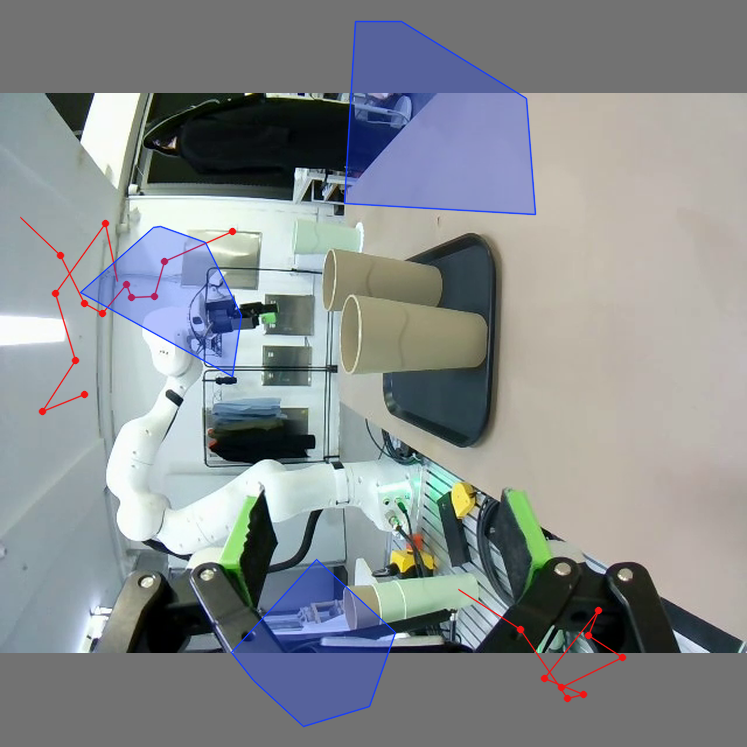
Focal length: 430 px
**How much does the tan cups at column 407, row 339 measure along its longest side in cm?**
17

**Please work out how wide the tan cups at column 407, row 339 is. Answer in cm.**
7

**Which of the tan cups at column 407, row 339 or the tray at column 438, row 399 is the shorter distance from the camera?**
tan cups

